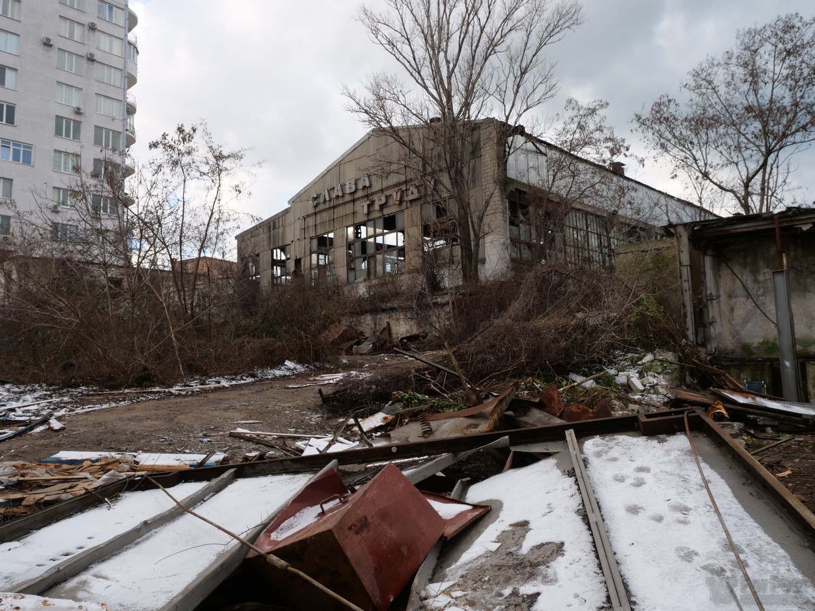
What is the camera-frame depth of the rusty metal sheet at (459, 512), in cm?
265.4
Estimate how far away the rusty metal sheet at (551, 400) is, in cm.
520.7
